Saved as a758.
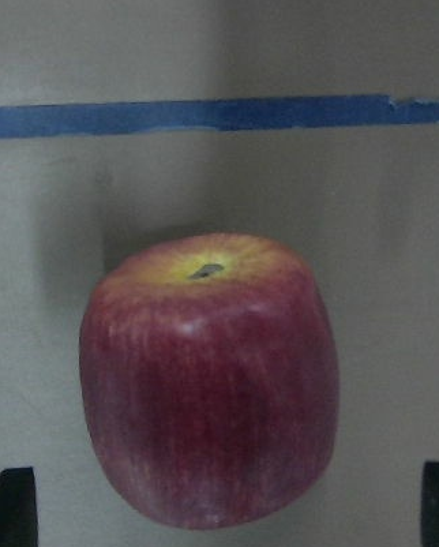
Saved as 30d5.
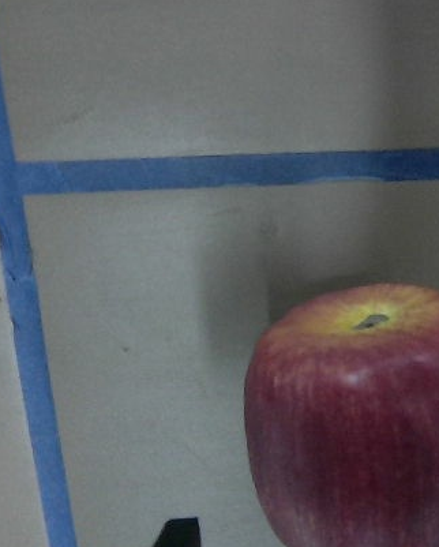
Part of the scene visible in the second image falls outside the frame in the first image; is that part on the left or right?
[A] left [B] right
A
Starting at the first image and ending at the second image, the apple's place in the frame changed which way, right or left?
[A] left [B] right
B
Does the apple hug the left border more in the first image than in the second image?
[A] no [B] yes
B
